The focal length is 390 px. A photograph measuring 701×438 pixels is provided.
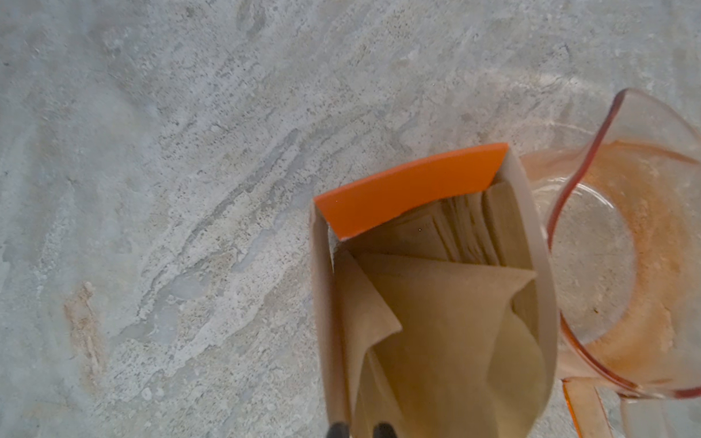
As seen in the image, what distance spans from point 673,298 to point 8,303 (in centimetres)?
36.9

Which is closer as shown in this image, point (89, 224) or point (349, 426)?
point (349, 426)

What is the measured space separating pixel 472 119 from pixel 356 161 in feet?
0.224

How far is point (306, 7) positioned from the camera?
0.229 meters

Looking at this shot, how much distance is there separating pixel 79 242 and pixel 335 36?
186 mm

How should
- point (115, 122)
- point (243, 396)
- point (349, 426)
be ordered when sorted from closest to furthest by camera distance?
1. point (349, 426)
2. point (243, 396)
3. point (115, 122)

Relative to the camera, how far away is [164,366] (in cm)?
22.0

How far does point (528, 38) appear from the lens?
214mm

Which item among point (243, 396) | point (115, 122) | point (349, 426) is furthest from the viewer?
point (115, 122)

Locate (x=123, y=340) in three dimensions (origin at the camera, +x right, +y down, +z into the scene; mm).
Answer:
(-128, 64, 224)

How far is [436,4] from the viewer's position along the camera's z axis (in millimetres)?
221

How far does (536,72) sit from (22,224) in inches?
12.14

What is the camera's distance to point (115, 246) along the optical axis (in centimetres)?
22.9

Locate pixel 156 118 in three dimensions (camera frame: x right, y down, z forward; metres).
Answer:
(-0.114, -0.055, 0.233)

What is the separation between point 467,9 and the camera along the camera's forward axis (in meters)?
0.219

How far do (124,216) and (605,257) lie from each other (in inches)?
10.58

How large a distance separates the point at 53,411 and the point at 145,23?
0.711 ft

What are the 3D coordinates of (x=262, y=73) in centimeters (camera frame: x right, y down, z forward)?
(-5.1, -7.9, 22.8)

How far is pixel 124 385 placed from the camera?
22.2cm

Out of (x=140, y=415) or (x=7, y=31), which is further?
(x=7, y=31)

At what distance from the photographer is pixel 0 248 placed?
0.775 feet

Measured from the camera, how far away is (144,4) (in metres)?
0.240
